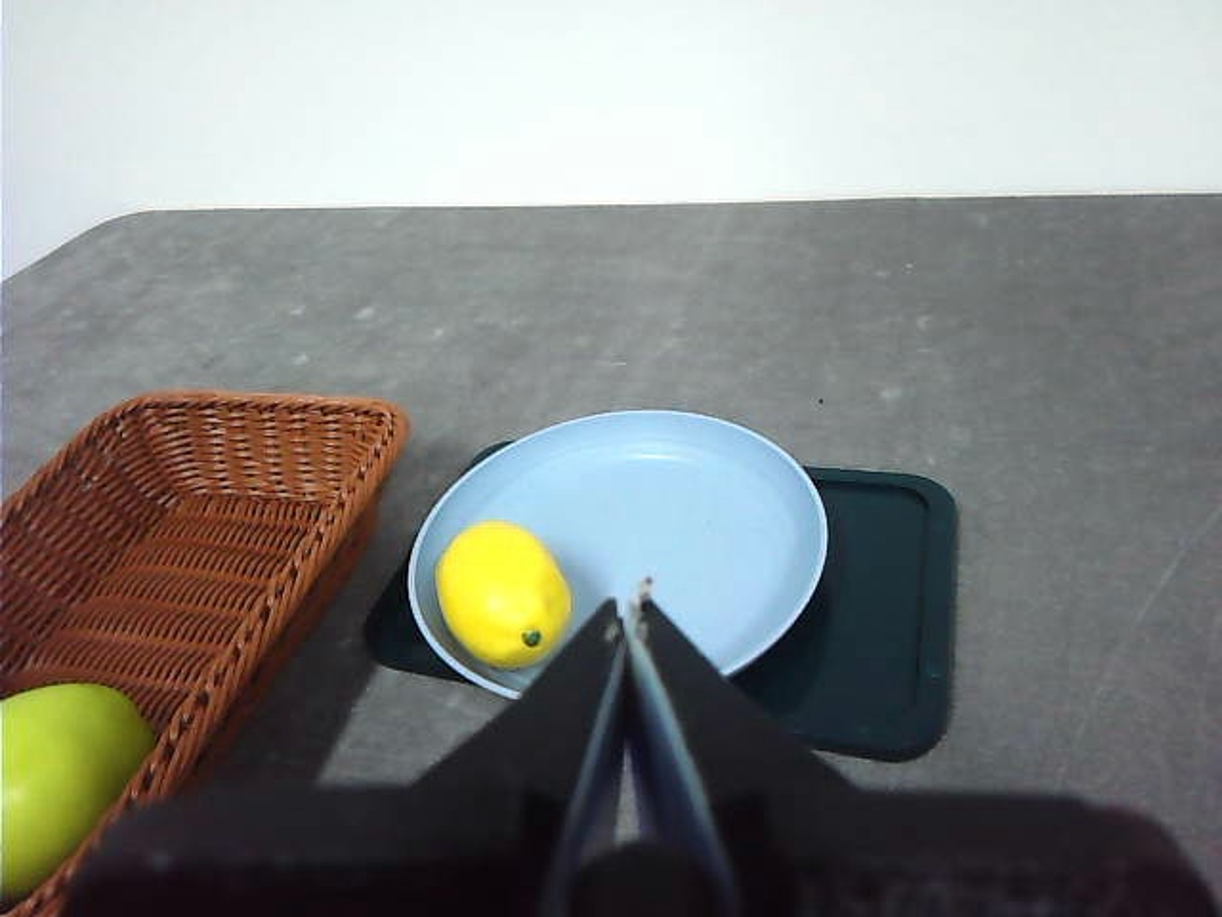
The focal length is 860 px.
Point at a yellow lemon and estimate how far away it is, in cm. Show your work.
Pixel: (501, 591)
Edges: (457, 640), (547, 550)
Span in pixels = sqrt((547 - 457)^2 + (640 - 550)^2) = 127 px
Physical span ≈ 5.3 cm
Depth = focal length * physical span / span in pixels = 860 * 5.3 / 127 = 35.9 cm
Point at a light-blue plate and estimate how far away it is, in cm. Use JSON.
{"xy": [707, 497], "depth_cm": 44.3}
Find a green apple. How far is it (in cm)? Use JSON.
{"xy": [58, 774], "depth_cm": 30.0}
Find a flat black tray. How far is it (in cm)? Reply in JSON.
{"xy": [879, 612], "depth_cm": 38.4}
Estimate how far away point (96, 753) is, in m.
0.313
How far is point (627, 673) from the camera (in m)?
0.111
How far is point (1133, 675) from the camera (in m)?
0.350
